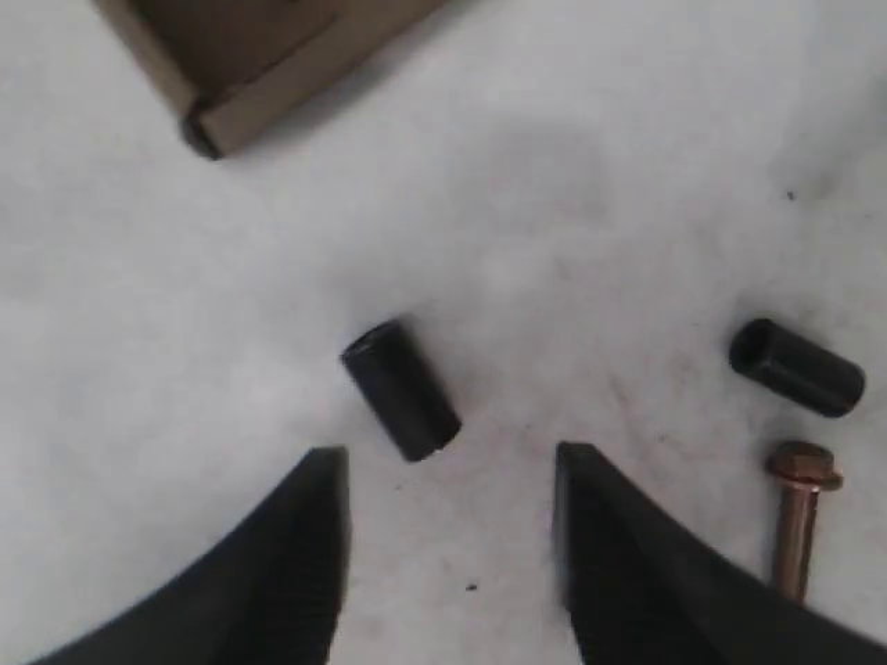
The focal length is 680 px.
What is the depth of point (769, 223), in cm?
22.1
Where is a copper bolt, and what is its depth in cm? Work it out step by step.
Location: (801, 467)
Opposite edges: (803, 441), (809, 573)
Span in pixels = sqrt((809 - 803)**2 + (573 - 441)**2) = 132 px
Real span ~ 4.2 cm
Depth = focal length * real span / span in pixels = 680 * 4.2 / 132 = 21.6 cm
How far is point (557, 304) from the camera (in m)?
0.207
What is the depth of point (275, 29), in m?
0.188
